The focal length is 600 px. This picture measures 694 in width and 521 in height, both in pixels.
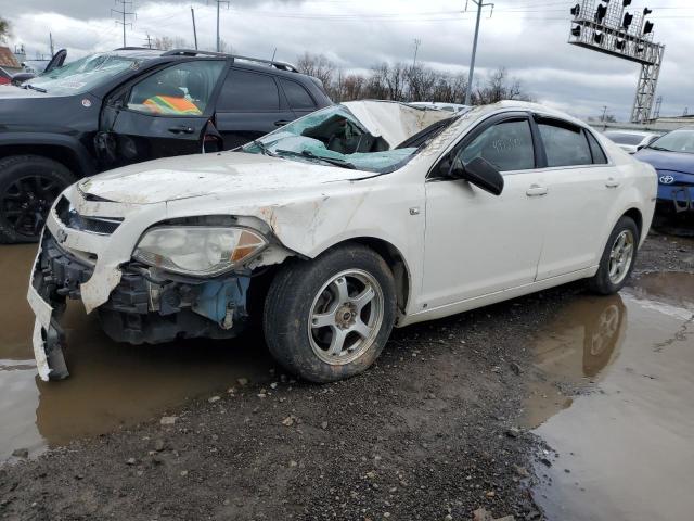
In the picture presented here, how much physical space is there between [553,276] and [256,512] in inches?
119

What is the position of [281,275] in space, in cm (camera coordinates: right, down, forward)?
(-34, 8, 308)

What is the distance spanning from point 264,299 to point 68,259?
1.00m

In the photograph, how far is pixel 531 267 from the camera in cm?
427

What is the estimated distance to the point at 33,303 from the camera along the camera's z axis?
3242 millimetres

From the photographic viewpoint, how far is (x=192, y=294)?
289cm

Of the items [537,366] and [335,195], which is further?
[537,366]

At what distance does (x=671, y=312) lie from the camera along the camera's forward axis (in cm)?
521

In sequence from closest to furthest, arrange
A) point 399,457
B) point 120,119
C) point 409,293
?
1. point 399,457
2. point 409,293
3. point 120,119

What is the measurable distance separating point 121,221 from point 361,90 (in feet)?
185

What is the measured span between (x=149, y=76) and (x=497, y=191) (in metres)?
3.69

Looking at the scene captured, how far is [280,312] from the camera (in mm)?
3037

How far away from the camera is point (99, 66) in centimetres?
600

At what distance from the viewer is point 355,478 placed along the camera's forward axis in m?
2.56

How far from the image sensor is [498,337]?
167 inches

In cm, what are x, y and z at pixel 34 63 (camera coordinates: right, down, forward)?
(-1028, -647, 1972)

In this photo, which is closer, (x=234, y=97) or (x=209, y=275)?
(x=209, y=275)

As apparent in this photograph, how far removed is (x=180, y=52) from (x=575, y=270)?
424 centimetres

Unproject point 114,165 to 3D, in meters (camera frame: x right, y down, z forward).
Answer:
(-2.13, -0.87, 5.51)

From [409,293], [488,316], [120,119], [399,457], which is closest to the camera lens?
[399,457]

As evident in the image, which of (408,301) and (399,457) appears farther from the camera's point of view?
(408,301)

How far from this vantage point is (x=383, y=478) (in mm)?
2576

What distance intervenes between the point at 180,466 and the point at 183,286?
81cm
